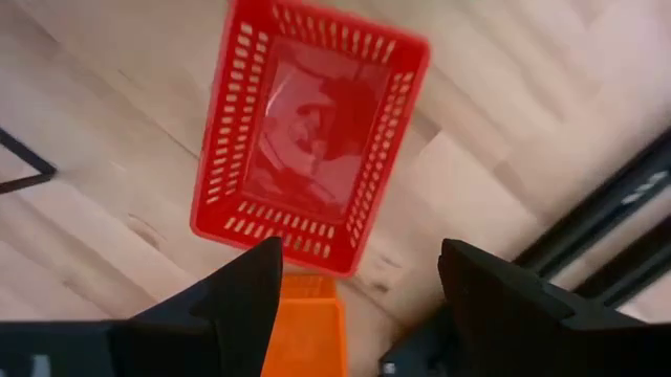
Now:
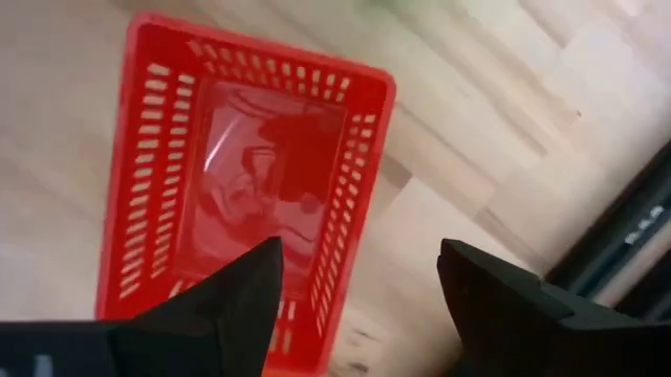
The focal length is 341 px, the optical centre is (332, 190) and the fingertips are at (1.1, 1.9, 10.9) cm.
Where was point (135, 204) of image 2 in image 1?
[222, 133]
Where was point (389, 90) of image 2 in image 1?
[425, 54]
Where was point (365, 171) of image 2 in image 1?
[398, 122]
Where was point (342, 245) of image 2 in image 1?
[373, 188]
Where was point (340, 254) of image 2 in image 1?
[371, 195]
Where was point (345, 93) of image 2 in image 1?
[389, 55]
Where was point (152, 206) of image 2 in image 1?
[232, 136]
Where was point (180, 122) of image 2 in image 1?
[256, 71]
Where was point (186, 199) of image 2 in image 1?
[253, 134]
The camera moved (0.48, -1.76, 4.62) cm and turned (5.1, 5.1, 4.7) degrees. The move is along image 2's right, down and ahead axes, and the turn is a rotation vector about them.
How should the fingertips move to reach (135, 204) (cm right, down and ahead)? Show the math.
Match in image 1: (222, 133)
Lens distortion: small
Without the rotation = (222, 133) rotated by (-5.1, -5.1, -4.7) degrees = (185, 173)
Disparity in x = 185 - 135 = 50 px
Pixels from centre = 185 - 332 = -147 px
Depth = (focal length · move right - pixels from centre · move ahead) / disparity = (341 · 0.48 - (-147) · 4.62) / 50 = (163.68 - (-679.14)) / 50 = 842.82 / 50 = 16.9 cm
Right of the camera = (x - centre x) · depth / focal length = (135 - 332) · 16.9 / 341 = -9.8 cm
Down from the camera = (y - centre y) · depth / focal length = (204 - 190) · 16.9 / 341 = 0.7 cm
Offset = (right, down, depth) - fingertips = (-9.8, 0.7, 16.9) - (1.1, 1.9, 10.9) = (-10.9, -1.2, 6.0) cm
Between the fingers? no
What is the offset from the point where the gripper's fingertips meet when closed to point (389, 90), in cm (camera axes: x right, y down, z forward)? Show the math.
Match in image 1: (425, 54)
Lens distortion: small
Without the rotation = (425, 54) rotated by (-5.1, -5.1, -4.7) degrees = (381, 85)
Disparity in x = 381 - 389 = -8 px, too small to triangulate
Estimated depth ≈ 14.2 cm
Right of the camera = (x - centre x) · depth / focal length = (389 - 332) · 14.2 / 341 = 2.4 cm
Down from the camera = (y - centre y) · depth / focal length = (90 - 190) · 14.2 / 341 = -4.2 cm
Offset = (right, down, depth) - fingertips = (2.4, -4.2, 14.2) - (1.1, 1.9, 10.9) = (1.3, -6.1, 3.3) cm
Between the fingers? no
